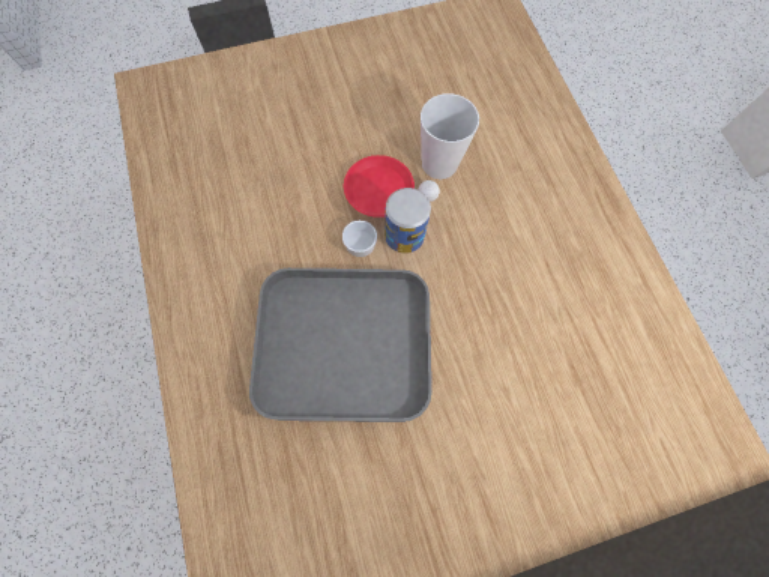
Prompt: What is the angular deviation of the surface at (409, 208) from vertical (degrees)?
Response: Approx. 90 deg.

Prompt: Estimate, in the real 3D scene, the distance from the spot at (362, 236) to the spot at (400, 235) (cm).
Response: Approx. 10.3 centimeters.

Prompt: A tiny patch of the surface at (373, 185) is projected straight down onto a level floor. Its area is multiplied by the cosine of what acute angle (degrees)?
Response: Approx. 0 deg.

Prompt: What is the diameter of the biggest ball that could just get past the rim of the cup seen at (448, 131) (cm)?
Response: Approx. 9.5 centimeters.

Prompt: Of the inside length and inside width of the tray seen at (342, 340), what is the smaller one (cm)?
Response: Approx. 24.0 centimeters.

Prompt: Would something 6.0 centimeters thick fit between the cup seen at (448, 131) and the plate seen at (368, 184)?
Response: No.

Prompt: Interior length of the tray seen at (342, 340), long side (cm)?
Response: Approx. 27.6 centimeters.

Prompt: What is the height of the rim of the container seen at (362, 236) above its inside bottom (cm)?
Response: Approx. 2.9 centimeters.

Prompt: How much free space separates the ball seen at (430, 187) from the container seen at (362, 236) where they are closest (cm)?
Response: Approx. 11.1 centimeters.

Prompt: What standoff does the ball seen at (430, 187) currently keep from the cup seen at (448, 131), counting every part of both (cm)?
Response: Approx. 2.1 centimeters.

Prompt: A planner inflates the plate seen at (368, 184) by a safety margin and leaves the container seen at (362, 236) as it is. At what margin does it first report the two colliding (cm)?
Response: Approx. 2.1 centimeters.

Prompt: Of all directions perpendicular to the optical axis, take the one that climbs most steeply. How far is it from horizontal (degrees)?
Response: Approx. 19 deg.

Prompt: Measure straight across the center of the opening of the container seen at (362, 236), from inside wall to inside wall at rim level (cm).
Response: Approx. 5.6 centimeters.

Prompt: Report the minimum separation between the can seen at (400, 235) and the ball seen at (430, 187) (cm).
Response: Approx. 3.7 centimeters.

